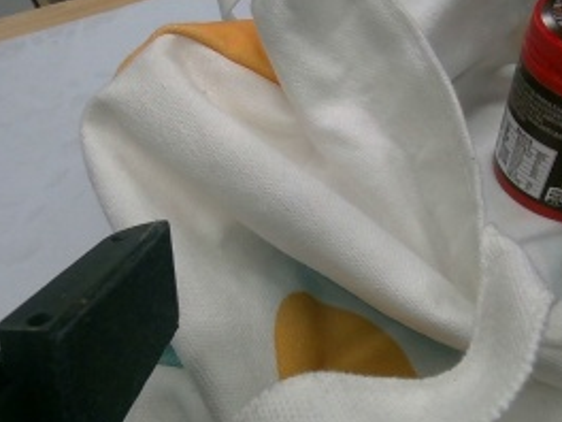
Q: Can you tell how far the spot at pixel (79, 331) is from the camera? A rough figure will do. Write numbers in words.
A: seven centimetres
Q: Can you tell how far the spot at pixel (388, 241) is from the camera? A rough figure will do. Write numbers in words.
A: eleven centimetres
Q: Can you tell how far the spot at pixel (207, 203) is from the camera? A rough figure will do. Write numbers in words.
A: thirteen centimetres
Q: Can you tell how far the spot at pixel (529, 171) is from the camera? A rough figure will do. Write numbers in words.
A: seventeen centimetres
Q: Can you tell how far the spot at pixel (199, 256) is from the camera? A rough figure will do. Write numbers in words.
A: thirteen centimetres
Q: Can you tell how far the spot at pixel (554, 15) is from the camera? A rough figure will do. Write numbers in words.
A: fifteen centimetres
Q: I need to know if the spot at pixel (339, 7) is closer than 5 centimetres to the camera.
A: nope
